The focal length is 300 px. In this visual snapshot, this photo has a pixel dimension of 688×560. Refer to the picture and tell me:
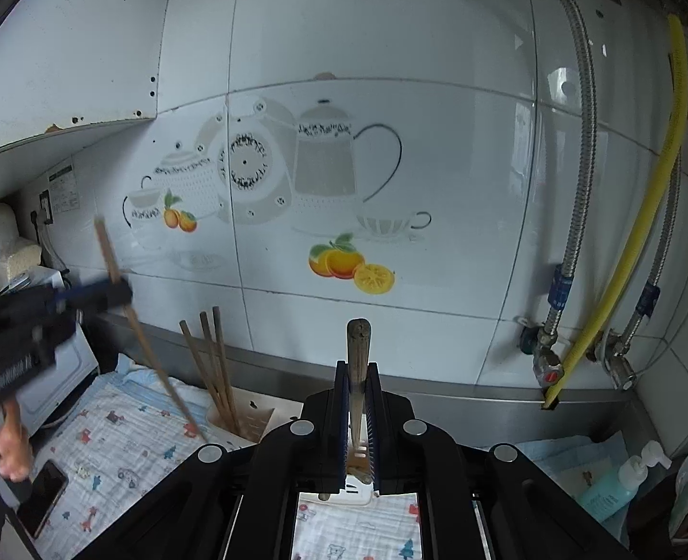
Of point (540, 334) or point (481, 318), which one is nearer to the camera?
point (540, 334)

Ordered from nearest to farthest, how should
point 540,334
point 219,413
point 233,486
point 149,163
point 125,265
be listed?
point 233,486 → point 540,334 → point 219,413 → point 149,163 → point 125,265

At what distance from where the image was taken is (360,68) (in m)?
0.238

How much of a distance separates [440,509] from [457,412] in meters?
0.369

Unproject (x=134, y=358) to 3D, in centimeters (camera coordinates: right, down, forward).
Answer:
(-45.8, 16.3, 50.8)

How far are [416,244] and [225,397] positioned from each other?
0.277m

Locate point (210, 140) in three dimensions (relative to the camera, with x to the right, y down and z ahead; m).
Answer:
(-0.161, -0.170, 0.302)

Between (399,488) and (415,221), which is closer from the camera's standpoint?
(399,488)

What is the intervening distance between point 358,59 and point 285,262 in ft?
0.801

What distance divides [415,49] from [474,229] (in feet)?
0.642

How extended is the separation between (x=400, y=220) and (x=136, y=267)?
438 millimetres

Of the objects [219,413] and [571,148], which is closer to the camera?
[571,148]

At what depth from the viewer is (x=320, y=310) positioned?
1.211 ft

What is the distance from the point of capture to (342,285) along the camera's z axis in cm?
34.5

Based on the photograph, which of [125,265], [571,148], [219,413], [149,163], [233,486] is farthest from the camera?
[125,265]

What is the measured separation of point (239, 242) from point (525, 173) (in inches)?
13.27

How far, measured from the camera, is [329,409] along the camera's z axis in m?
0.083

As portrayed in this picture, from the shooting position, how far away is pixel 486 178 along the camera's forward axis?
0.257m

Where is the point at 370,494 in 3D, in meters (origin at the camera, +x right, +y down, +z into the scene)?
(0.031, 0.260, 0.291)

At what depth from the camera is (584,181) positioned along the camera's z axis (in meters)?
0.191

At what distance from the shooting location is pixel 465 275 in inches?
12.00

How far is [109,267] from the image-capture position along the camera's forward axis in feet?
0.447

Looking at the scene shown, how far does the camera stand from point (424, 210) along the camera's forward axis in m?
0.288
